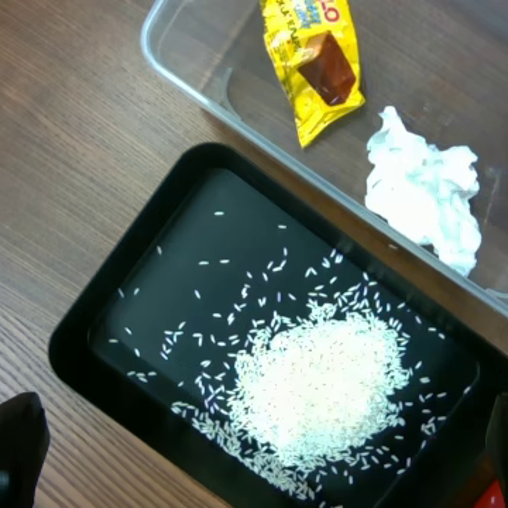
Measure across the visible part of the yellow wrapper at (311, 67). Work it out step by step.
Actual size ≈ 5.3 cm
Endpoints: (276, 74), (358, 58)
Apparent size = sqrt((358 - 276)^2 + (74 - 58)^2) = 84 px
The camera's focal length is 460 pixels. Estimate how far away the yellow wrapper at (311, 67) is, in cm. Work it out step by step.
Distance = focal length * actual size / apparent size = 460 * 5.3 / 84 = 29.0 cm
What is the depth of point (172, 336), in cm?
33.5
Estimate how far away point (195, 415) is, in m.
0.337
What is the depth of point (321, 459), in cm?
33.6
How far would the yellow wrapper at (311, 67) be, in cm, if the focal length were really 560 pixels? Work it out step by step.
Distance = focal length * actual size / apparent size = 560 * 5.3 / 84 = 35.3 cm
